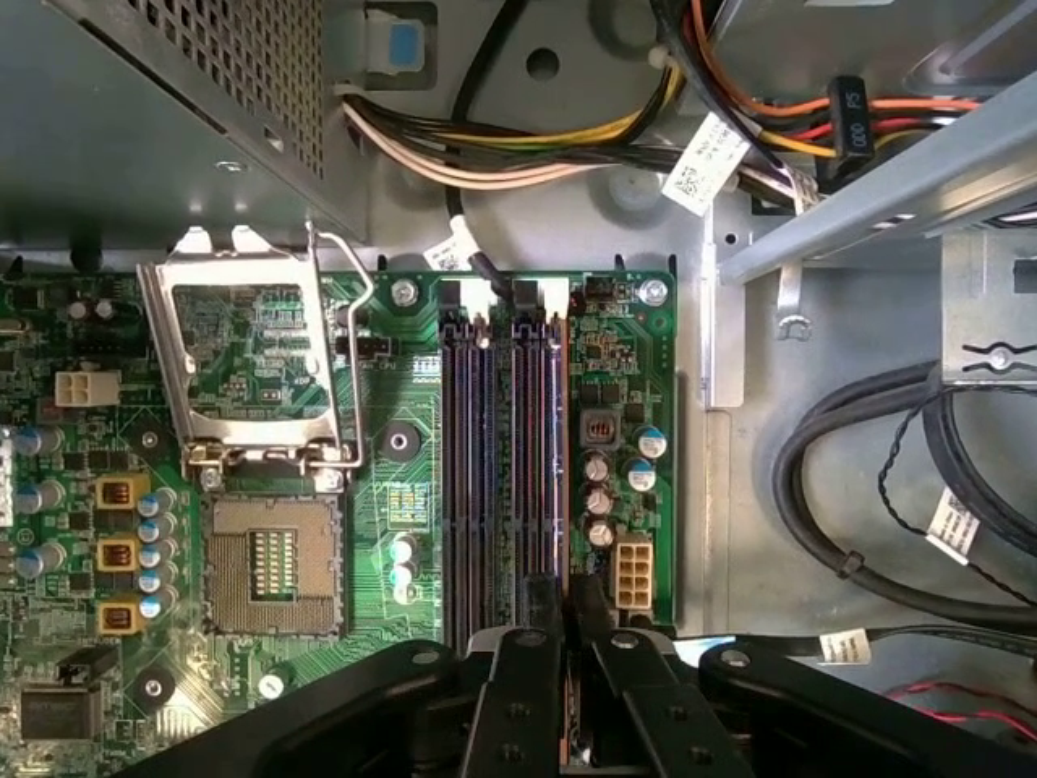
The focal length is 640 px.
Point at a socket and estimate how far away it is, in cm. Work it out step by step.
Location: (268, 559)
Edge pixels: (272, 498), (272, 631)
Span in the image = 631 - 498 = 133 px
Actual span: about 4.0 cm
Distance = focal length * actual span / span in the image = 640 * 4.0 / 133 = 19.2 cm
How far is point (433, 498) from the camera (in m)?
0.19
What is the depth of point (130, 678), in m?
0.19
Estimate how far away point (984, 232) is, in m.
0.14
